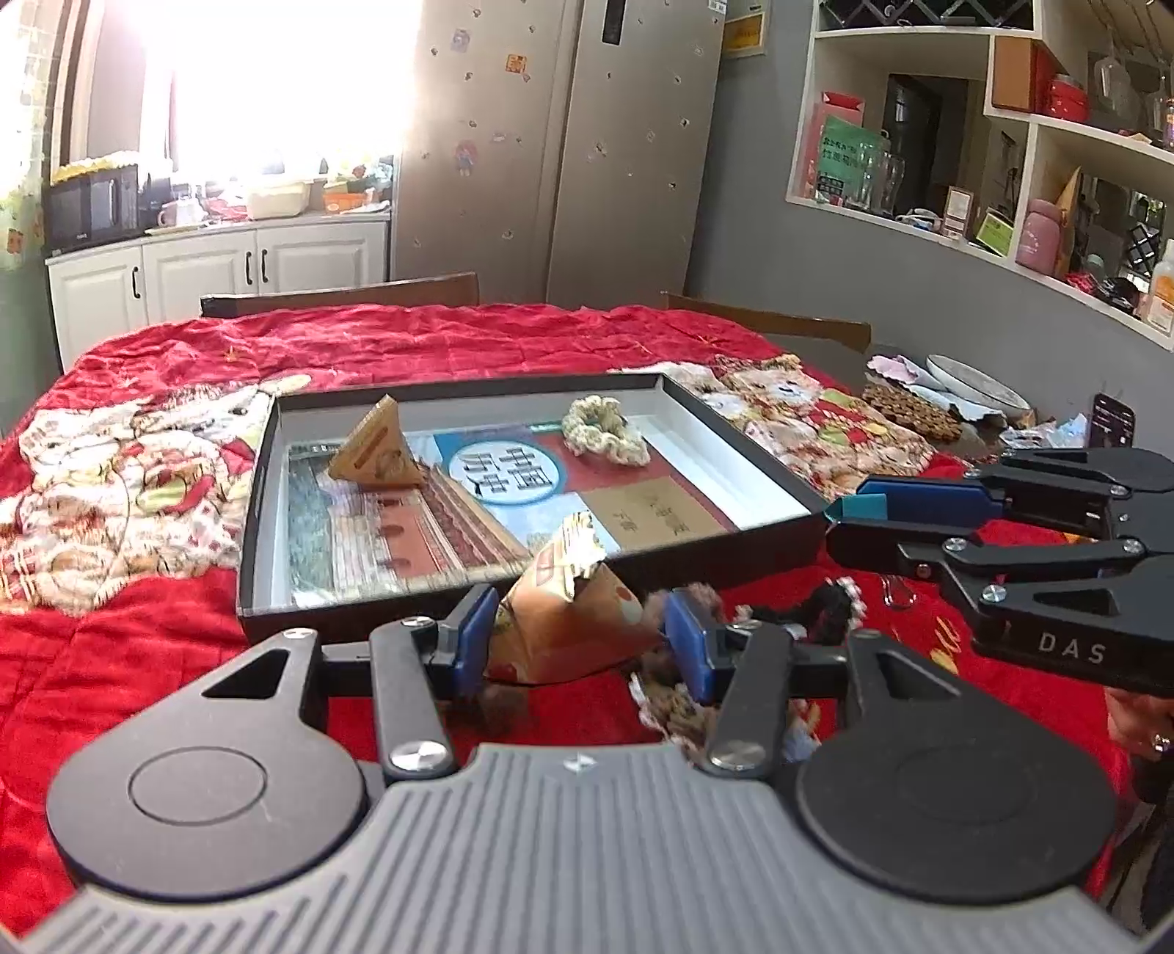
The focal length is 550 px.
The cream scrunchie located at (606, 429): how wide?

From the image, the width of the cream scrunchie located at (606, 429) is estimated at 2.3 in.

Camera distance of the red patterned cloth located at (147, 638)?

The camera sees the red patterned cloth located at (147, 638) at a depth of 7.6 in.

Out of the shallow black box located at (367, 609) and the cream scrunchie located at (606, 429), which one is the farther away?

Of the shallow black box located at (367, 609) and the cream scrunchie located at (606, 429), the one with the larger depth is the cream scrunchie.

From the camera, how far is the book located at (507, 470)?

The camera's distance to the book located at (507, 470) comes out to 14.2 in.

